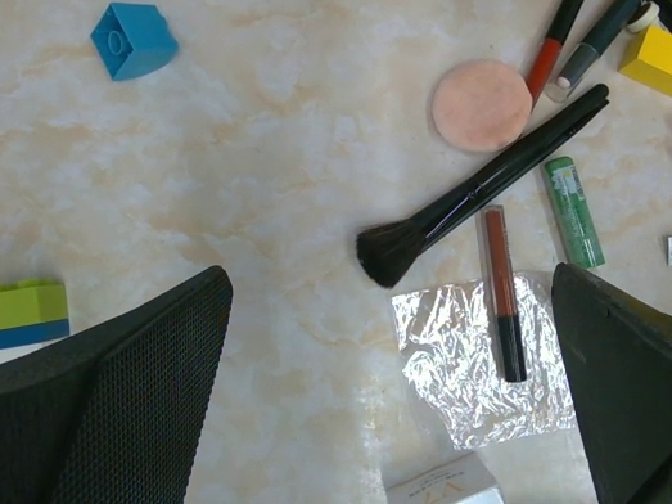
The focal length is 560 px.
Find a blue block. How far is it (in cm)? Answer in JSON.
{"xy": [134, 39], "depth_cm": 30.4}
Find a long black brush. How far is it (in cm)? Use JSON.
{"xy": [395, 243], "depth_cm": 32.0}
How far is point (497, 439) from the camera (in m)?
0.326
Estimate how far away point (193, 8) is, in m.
0.341
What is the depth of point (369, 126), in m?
0.342
